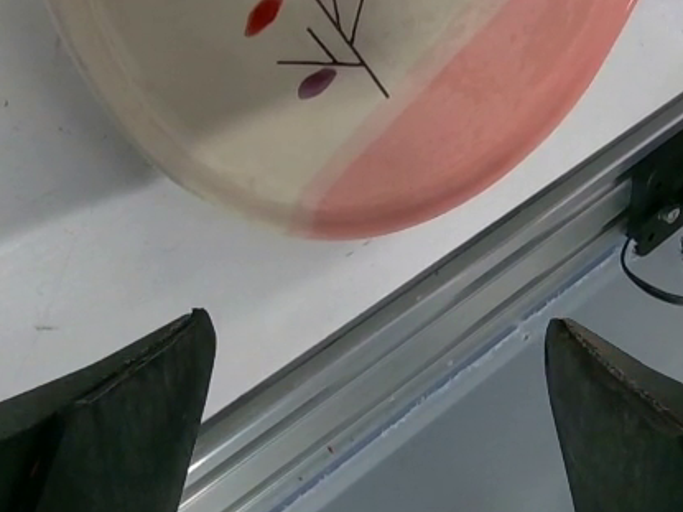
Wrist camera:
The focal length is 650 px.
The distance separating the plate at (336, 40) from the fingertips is 9 cm.
